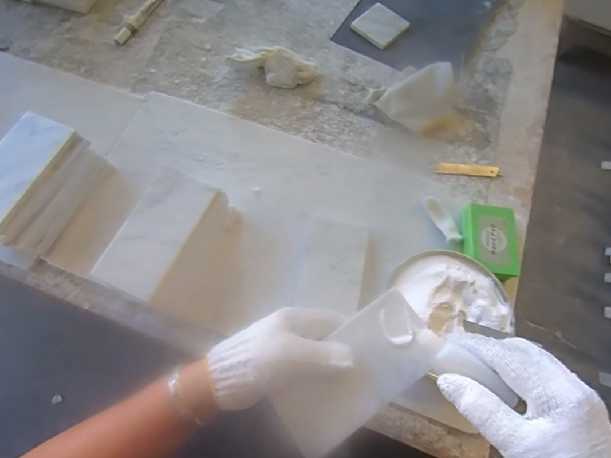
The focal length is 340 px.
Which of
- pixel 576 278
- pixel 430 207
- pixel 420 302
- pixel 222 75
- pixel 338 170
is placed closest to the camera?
pixel 420 302

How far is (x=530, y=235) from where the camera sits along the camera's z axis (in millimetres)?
1329

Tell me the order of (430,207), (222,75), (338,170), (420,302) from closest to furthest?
(420,302) → (430,207) → (338,170) → (222,75)

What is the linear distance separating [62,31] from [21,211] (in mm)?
401

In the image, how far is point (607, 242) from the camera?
1.311 meters

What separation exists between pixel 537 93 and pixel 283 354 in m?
0.602

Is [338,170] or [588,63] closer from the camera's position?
[338,170]

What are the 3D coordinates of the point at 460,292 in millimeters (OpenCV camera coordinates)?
(185, 76, 409)

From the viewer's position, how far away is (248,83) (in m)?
0.579

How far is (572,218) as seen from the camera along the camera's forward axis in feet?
4.288

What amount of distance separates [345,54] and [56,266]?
556mm

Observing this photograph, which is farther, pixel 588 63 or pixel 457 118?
pixel 588 63

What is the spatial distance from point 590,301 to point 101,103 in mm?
1614

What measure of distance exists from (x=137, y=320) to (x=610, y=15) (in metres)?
1.993

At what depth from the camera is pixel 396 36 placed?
0.607 meters

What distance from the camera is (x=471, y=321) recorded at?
1.306 ft

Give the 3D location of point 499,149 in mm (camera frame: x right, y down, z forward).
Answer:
(306, -125, 540)

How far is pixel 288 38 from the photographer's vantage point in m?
0.614

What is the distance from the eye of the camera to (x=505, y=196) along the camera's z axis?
0.517 meters

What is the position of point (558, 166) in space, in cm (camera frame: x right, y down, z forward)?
(102.1, -25.0, 137.9)

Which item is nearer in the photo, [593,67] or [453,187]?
[453,187]

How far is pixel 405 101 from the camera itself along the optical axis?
53.4cm

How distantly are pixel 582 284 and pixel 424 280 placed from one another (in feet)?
3.976
